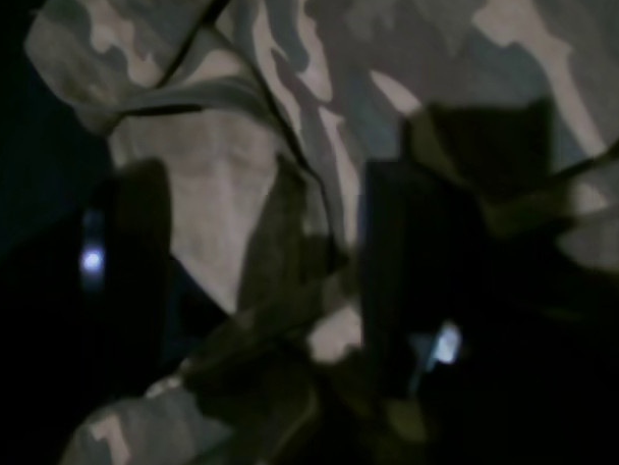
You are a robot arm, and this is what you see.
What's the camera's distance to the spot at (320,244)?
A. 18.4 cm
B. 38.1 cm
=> A
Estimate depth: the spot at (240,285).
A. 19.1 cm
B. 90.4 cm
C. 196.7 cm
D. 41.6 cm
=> A
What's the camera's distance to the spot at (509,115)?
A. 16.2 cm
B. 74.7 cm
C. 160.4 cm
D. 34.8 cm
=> A
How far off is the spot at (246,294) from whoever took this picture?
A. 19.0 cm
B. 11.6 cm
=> A
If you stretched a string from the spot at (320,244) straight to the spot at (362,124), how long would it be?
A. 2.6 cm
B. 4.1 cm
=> B
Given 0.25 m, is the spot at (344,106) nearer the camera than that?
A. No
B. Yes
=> B
